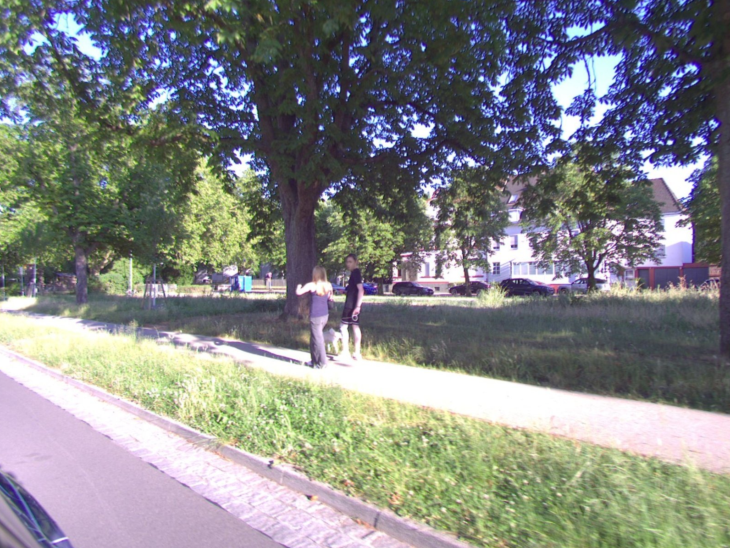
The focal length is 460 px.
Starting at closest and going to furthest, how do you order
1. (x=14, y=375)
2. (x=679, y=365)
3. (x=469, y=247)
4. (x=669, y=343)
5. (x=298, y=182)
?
(x=679, y=365), (x=669, y=343), (x=14, y=375), (x=298, y=182), (x=469, y=247)

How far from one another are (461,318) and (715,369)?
7143 mm

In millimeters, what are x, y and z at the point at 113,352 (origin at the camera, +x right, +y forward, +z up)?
(-5321, 9930, -1602)

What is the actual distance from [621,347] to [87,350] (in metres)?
10.1

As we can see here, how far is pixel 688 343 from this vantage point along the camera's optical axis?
24.4ft

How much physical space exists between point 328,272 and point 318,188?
5.75m

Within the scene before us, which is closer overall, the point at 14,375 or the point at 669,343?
the point at 669,343

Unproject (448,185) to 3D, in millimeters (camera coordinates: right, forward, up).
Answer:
(2817, 15180, 2887)

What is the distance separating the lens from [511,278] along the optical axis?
50.6 meters

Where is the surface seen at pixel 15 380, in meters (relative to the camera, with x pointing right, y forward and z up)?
(-5.98, 8.12, -1.78)

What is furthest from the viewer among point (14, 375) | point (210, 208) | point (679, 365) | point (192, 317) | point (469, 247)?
point (210, 208)

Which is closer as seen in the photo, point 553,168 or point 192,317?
point 553,168

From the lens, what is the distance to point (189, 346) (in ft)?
35.4

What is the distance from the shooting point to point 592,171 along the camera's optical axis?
896 centimetres

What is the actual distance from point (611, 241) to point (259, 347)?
25.7 metres

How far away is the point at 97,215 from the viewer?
26865 mm

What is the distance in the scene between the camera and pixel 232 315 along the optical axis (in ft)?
57.6

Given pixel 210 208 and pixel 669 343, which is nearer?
pixel 669 343

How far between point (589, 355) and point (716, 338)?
10.1 feet

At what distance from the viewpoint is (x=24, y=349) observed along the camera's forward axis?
35.7ft

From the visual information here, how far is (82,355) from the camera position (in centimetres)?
947

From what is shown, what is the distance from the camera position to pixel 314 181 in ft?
35.4

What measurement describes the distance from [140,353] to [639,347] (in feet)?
31.5
